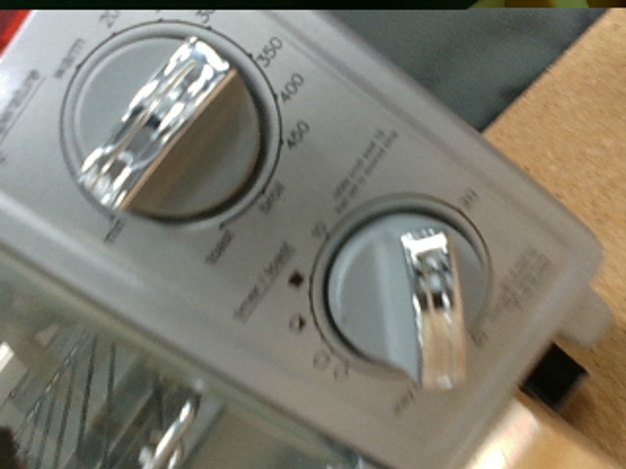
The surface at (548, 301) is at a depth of 147 mm.
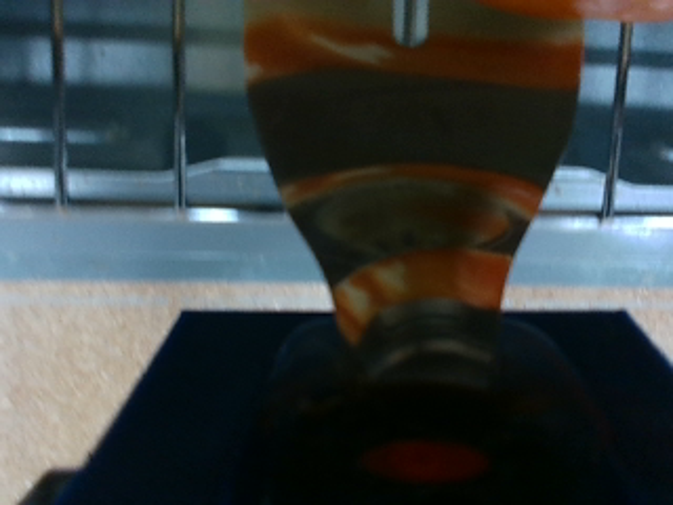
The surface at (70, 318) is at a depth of 236 mm.
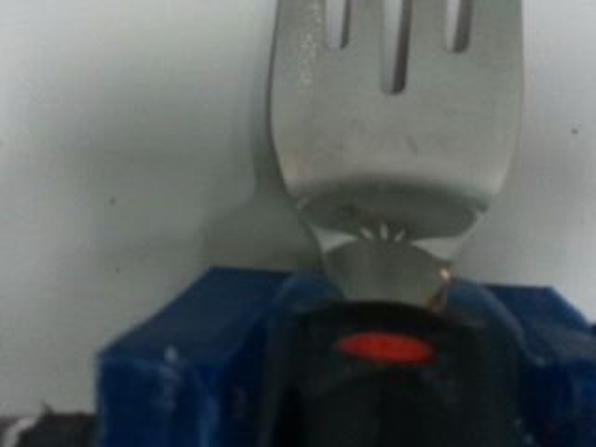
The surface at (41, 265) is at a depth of 98 mm.
